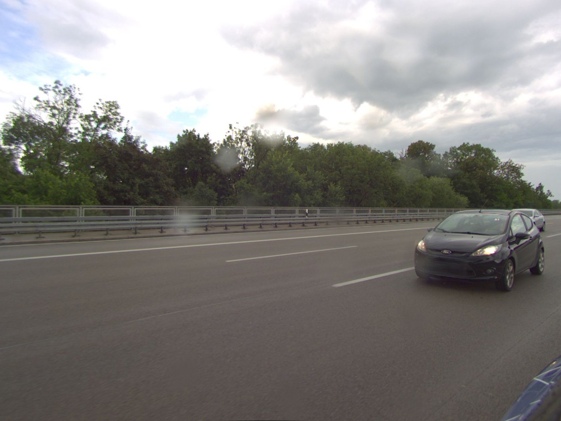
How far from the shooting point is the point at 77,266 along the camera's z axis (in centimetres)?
826

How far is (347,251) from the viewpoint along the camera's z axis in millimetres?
11790

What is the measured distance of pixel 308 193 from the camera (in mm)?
35982

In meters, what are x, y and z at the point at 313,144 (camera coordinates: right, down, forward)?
(4.17, -8.10, 44.59)

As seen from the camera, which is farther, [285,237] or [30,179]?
[30,179]

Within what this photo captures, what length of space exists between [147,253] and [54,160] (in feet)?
98.9

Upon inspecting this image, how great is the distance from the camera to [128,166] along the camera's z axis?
1039 inches

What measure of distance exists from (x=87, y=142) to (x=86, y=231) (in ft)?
50.7

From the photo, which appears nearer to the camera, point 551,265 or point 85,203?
point 551,265

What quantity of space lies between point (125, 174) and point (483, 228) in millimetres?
22157

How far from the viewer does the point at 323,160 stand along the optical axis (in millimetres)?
46051

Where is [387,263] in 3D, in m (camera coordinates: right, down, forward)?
(2.79, 1.33, 9.24)

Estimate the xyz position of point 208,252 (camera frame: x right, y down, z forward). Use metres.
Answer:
(-2.29, 1.28, 10.97)

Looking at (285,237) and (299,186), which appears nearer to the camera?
(285,237)

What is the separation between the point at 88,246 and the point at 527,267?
1268 cm

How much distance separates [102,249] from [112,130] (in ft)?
87.0

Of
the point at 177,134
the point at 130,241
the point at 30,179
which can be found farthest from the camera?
the point at 177,134

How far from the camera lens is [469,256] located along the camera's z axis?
6.52 m

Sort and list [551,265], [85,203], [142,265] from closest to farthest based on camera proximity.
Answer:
1. [142,265]
2. [551,265]
3. [85,203]

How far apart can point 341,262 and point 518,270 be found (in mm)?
3816

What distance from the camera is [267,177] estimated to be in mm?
33109

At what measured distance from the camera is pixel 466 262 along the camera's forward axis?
21.6 feet

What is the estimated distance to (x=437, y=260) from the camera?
6971mm
